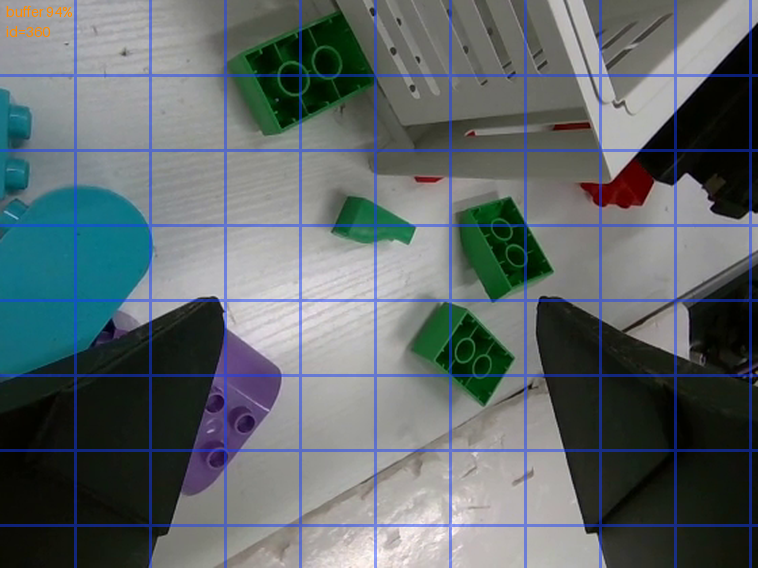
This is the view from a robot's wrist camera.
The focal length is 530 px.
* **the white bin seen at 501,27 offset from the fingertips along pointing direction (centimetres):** 6.4
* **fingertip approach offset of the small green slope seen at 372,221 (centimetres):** 7.8
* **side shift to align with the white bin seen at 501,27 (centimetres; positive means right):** +3.6
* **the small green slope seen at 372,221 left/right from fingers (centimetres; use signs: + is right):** -0.4
